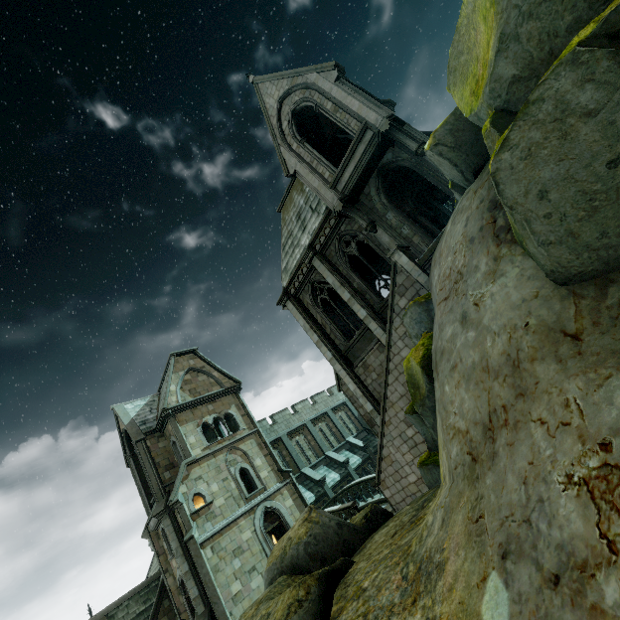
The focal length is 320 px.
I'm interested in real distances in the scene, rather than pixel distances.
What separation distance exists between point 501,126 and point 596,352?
4.27 meters

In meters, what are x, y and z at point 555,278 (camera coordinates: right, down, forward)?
(3.14, -0.40, 4.04)

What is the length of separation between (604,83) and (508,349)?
3.13 meters

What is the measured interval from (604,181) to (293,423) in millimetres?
30072

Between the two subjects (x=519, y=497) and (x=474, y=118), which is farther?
(x=474, y=118)

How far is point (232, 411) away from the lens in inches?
1014

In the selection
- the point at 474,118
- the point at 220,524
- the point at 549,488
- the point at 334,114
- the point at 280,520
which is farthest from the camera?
the point at 280,520

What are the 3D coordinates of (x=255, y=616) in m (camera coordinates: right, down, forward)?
(-1.11, 6.28, 6.50)

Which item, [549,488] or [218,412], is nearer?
[549,488]

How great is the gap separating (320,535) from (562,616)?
699cm

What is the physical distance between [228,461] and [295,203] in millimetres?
18749

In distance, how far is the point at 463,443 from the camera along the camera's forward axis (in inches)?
186

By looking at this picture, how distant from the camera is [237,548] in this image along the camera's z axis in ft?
63.1

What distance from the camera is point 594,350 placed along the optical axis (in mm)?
3287

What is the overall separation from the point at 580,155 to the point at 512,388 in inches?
112

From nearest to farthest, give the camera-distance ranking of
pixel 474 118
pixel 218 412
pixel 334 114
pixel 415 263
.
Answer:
pixel 474 118, pixel 415 263, pixel 334 114, pixel 218 412

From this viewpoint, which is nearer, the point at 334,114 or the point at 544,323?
the point at 544,323

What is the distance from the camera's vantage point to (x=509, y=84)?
17.7ft

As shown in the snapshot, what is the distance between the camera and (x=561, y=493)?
9.24 feet

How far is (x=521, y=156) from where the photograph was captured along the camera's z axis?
12.9 ft

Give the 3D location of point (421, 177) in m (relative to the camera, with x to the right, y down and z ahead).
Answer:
(6.37, -7.56, 18.11)

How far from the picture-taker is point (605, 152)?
11.1 feet

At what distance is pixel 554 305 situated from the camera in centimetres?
402
